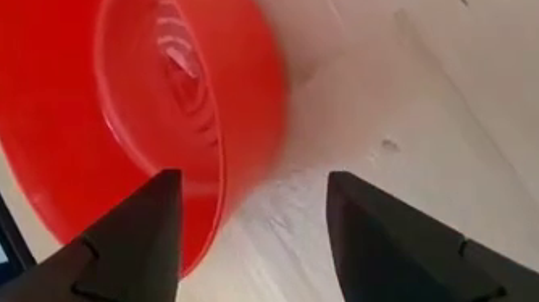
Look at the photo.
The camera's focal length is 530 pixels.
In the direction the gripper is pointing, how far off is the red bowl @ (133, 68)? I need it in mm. Approx. 95 millimetres.
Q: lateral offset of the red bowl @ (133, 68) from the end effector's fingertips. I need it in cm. Left: 4.1 centimetres.
